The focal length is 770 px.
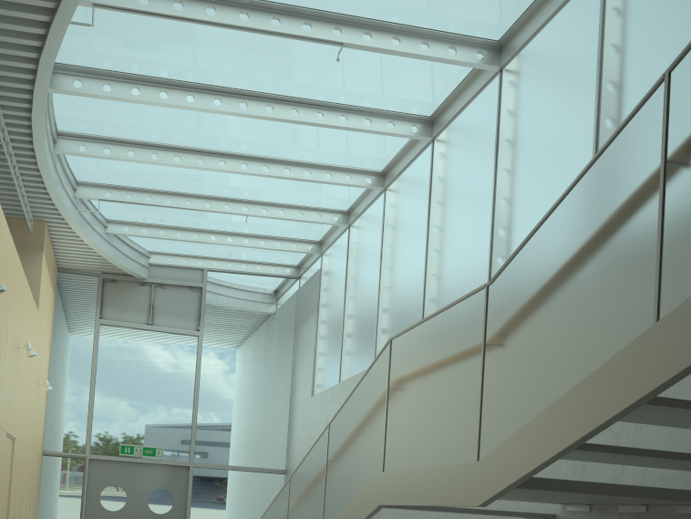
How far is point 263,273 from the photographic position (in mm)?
16365

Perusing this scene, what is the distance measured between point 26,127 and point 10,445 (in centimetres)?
378

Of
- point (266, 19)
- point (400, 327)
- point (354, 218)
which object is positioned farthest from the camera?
point (354, 218)

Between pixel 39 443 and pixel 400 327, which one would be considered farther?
pixel 39 443

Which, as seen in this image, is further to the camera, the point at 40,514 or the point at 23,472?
the point at 40,514

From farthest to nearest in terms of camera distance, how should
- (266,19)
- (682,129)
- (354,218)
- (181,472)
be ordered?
1. (181,472)
2. (354,218)
3. (266,19)
4. (682,129)

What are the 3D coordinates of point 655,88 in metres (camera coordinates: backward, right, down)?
(-3.40, 1.22, -0.64)

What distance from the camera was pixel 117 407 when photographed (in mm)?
14721

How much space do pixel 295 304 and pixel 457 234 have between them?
25.4 ft

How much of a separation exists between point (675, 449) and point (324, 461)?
3.27 metres

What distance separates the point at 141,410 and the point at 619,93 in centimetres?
1102

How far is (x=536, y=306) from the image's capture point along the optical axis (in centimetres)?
393

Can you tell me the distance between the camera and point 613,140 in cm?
361

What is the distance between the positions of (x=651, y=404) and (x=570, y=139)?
4.29 metres

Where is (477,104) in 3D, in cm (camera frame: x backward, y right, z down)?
(-921, 141, -158)

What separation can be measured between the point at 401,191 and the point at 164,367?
6.59 m

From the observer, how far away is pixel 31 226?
12.4 metres

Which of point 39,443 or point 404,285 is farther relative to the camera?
point 39,443

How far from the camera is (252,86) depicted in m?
9.53

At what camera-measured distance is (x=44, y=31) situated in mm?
7516

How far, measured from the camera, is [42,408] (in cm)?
1341

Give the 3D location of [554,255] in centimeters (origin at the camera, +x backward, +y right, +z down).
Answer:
(-387, 99, -1)

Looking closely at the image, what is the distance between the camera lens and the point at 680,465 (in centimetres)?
399
